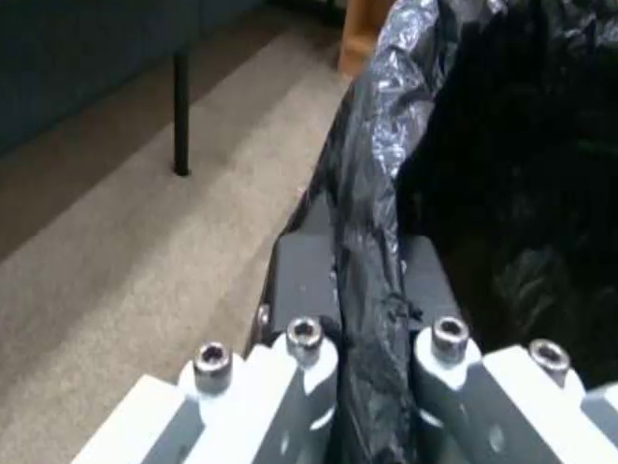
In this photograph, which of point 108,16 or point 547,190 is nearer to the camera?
point 547,190

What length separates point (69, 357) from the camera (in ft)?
1.693

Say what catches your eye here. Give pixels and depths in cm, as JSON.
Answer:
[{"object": "black liner", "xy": [568, 135], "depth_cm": 18.8}]

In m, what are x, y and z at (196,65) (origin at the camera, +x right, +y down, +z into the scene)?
(-0.283, -0.317, 1.143)

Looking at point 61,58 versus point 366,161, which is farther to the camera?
point 61,58

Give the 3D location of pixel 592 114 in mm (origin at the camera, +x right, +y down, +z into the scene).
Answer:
(115, -36, 184)

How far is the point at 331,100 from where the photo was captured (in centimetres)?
114.8

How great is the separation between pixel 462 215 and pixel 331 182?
0.090m

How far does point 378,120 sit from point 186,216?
2.124 ft

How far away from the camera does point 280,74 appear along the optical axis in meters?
1.204

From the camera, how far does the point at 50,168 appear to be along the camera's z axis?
742 mm

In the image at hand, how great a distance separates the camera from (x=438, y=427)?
88 mm

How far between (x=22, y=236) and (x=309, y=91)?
71.9 centimetres

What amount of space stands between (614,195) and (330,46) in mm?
1314

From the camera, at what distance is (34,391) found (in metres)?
0.481

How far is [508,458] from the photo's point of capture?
0.073 metres

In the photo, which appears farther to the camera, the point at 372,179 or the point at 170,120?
the point at 170,120

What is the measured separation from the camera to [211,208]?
75.6 centimetres
